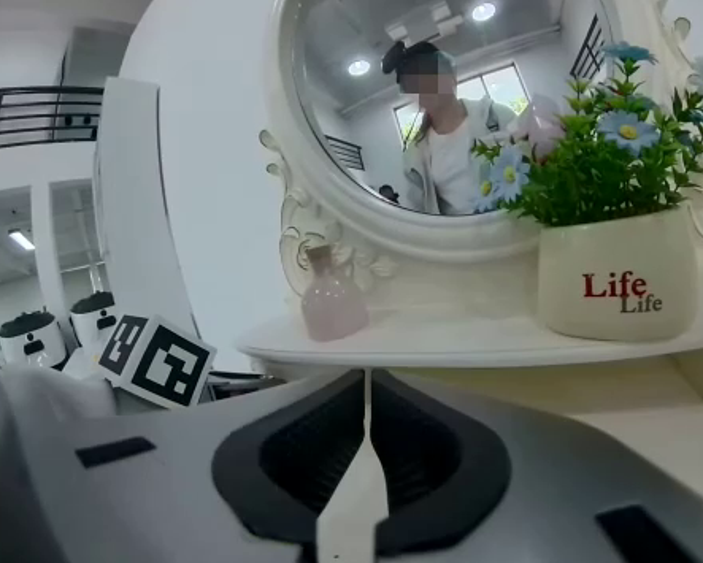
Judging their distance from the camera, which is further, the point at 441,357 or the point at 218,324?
the point at 218,324

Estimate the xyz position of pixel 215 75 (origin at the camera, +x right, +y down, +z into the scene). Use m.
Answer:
(-0.371, -0.524, 0.456)

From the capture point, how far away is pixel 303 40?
294mm

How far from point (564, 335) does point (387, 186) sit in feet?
0.820

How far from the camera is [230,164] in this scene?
1.600ft

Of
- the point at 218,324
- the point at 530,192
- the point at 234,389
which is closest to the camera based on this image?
the point at 530,192

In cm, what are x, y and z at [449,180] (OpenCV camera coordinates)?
(11.4, -11.7, 25.0)

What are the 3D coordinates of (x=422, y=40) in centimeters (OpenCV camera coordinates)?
(8.8, -31.3, 21.6)

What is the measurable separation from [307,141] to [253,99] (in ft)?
0.757

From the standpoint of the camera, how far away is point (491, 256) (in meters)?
0.222

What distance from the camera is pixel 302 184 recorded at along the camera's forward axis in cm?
33.8

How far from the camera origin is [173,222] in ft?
2.649

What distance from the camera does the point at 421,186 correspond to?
0.884 feet

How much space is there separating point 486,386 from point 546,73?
35.9 centimetres

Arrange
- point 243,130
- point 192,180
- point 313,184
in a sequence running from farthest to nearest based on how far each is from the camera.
1. point 192,180
2. point 243,130
3. point 313,184

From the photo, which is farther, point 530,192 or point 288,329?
point 288,329

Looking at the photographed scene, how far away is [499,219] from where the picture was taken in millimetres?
207

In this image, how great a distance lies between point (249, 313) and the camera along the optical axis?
603mm

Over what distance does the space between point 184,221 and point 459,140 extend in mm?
858

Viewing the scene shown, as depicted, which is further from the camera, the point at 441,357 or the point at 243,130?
the point at 243,130

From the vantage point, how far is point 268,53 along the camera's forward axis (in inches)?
11.64

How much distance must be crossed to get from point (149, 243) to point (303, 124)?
2.756 feet

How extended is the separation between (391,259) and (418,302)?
6.4cm
